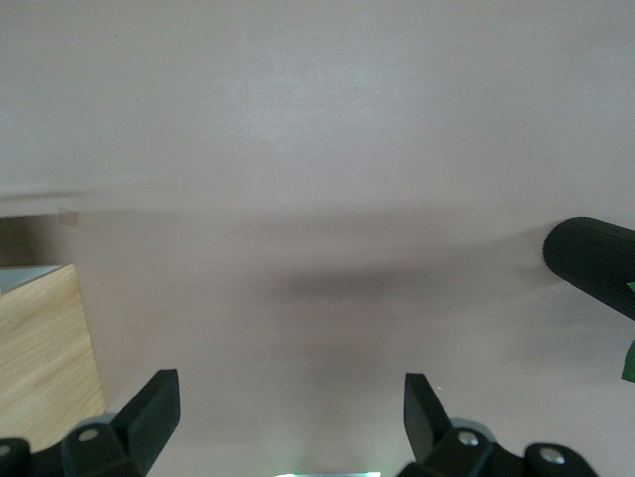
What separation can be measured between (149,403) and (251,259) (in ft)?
1.458

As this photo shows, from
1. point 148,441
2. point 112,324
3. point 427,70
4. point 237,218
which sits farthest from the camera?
point 112,324

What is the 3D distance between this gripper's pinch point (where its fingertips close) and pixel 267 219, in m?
0.402

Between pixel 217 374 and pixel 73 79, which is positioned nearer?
pixel 73 79

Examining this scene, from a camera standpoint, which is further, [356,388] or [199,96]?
[356,388]

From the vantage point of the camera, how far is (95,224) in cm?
55.9

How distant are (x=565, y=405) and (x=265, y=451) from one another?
0.498 metres

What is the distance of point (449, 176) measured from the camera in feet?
1.740

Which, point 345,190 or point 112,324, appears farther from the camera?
point 112,324

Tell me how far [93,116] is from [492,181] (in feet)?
1.829

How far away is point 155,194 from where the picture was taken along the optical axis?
0.546 metres

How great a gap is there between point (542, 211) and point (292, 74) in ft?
1.293

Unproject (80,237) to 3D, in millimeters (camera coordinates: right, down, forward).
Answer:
(-354, -5, 564)

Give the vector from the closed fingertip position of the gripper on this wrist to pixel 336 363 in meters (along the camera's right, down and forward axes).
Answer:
(0.037, 0.134, 0.440)

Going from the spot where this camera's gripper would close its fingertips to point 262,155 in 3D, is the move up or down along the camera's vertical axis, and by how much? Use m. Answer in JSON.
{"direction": "up", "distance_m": 0.176}

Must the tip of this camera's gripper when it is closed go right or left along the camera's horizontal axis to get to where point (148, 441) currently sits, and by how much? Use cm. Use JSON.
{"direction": "left", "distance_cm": 4.8}

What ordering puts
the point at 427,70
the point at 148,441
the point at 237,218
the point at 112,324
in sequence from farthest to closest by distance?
1. the point at 112,324
2. the point at 237,218
3. the point at 427,70
4. the point at 148,441

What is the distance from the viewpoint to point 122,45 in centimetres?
50.0

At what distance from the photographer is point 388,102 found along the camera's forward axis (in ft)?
1.670

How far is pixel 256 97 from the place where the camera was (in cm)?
51.2

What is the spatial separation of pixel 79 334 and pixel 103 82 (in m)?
0.369

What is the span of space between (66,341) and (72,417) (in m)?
0.114

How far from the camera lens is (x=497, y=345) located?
1.934ft

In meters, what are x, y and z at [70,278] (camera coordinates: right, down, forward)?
(-0.370, 0.057, 0.566)

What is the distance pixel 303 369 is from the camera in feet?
1.995

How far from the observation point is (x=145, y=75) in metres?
0.508

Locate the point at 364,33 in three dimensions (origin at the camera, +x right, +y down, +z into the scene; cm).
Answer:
(5.7, -26.5, 49.0)
